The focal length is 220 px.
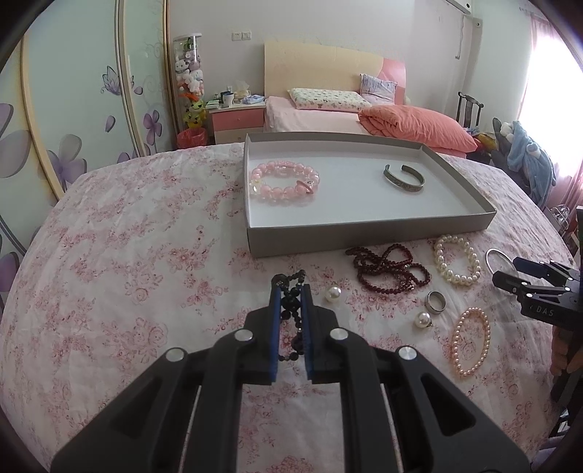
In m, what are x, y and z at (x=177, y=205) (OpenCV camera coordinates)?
(-0.132, -0.038, 0.235)

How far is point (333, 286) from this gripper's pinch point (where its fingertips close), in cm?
4.5

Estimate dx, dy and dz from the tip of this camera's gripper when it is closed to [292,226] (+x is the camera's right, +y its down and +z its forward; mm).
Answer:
(2, -43, 36)

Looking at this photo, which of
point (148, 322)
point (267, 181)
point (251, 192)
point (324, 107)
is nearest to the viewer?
point (148, 322)

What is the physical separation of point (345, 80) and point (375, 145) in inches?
77.84

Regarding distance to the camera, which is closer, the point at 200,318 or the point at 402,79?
the point at 200,318

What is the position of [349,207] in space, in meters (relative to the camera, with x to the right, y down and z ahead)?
(0.065, -0.034, 0.242)

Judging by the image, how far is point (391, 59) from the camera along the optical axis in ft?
5.23

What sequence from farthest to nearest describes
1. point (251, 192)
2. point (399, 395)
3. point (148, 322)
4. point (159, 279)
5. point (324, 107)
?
point (324, 107)
point (251, 192)
point (159, 279)
point (148, 322)
point (399, 395)

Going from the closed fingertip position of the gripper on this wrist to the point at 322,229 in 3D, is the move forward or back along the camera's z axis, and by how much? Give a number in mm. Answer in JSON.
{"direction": "forward", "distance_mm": 42}

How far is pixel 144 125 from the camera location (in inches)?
45.32

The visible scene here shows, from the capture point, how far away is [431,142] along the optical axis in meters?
1.01

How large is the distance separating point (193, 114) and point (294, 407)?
2.09 m

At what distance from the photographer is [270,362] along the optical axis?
64 mm

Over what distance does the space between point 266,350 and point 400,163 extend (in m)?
0.37

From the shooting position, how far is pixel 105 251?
18.0 cm

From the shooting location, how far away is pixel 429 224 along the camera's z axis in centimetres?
19.2

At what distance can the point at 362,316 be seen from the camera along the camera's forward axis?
15.5 cm

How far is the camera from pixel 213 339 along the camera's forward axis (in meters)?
0.14

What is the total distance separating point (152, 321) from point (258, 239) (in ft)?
0.35

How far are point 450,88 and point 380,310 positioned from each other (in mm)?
3302

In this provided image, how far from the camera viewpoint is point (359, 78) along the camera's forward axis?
1.71 metres

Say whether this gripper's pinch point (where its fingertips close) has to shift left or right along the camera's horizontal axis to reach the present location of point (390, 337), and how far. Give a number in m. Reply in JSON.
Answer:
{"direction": "right", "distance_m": 0.074}

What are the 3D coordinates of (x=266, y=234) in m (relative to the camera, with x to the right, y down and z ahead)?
(-0.018, -0.002, 0.168)

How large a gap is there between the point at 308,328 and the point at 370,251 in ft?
0.44
